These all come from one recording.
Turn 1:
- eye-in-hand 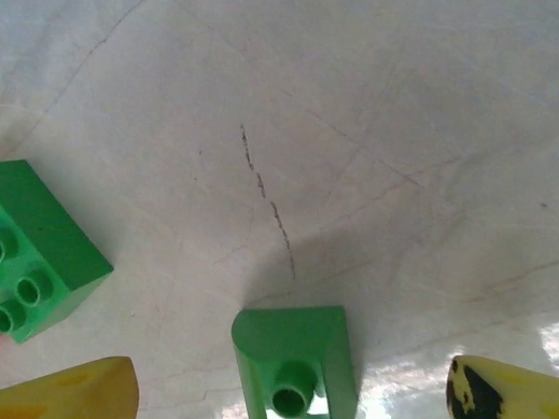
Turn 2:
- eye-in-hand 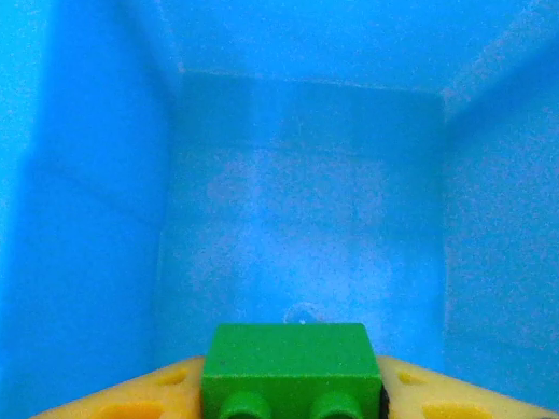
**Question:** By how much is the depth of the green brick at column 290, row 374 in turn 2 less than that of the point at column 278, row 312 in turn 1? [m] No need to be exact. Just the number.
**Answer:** 0.05

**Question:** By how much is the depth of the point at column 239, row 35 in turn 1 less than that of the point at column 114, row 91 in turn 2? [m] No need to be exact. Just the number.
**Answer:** 0.02

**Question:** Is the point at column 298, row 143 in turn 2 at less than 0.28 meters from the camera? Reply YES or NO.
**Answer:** YES

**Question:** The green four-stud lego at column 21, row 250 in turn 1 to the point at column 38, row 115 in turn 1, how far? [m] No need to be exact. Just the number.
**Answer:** 0.04

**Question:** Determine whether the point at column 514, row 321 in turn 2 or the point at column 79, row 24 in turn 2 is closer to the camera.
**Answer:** point at column 79, row 24 in turn 2

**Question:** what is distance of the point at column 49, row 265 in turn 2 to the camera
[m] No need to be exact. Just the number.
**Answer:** 0.10

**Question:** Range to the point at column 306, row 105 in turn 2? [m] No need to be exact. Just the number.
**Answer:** 0.20

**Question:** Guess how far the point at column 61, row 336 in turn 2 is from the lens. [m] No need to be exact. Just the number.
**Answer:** 0.11

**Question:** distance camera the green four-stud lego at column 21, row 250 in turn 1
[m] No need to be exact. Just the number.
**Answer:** 0.12

